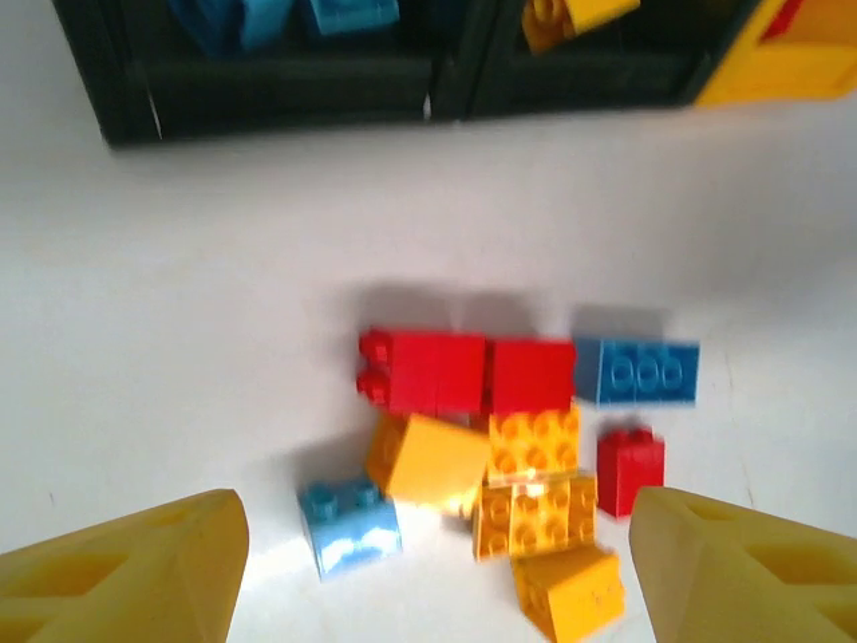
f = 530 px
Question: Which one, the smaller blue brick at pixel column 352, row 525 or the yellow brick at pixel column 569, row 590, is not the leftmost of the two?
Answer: The yellow brick

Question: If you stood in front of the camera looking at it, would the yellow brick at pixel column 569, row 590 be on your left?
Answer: Yes

